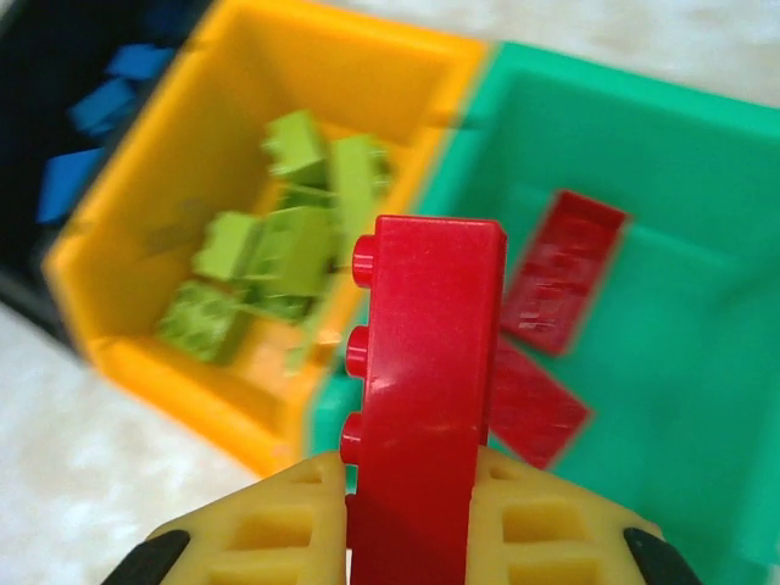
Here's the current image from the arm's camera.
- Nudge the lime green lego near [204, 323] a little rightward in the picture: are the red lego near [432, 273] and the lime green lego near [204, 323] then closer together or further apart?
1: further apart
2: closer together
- 2: closer together
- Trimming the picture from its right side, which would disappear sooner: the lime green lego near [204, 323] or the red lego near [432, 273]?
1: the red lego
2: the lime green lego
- 1: the red lego
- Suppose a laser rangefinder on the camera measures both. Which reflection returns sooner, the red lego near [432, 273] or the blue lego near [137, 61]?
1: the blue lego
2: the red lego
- 2: the red lego
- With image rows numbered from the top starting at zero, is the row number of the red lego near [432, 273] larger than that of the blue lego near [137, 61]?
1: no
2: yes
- 2: yes
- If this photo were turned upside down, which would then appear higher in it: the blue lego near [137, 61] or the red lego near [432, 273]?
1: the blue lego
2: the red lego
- 2: the red lego
